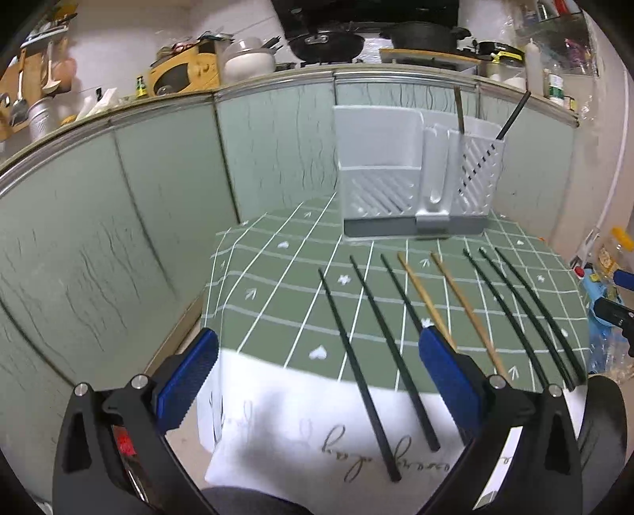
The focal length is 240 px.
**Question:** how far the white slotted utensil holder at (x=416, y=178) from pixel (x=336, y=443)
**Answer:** 29.6cm.

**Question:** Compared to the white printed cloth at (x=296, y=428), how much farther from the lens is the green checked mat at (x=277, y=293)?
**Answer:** 11.9cm.

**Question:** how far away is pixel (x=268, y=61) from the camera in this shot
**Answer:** 62.4cm.

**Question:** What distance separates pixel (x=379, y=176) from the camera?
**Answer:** 27.8cm.

